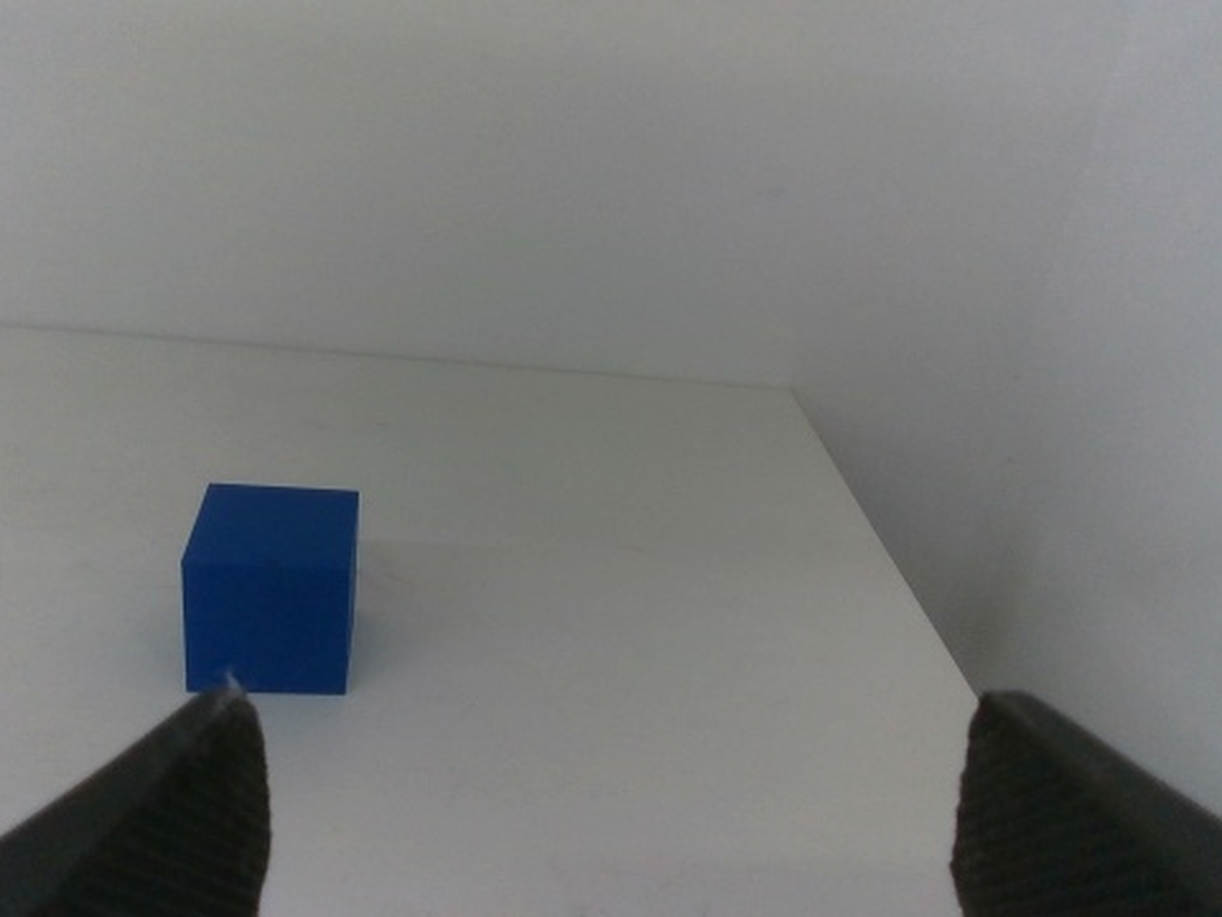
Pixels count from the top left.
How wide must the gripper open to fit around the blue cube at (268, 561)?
53 millimetres
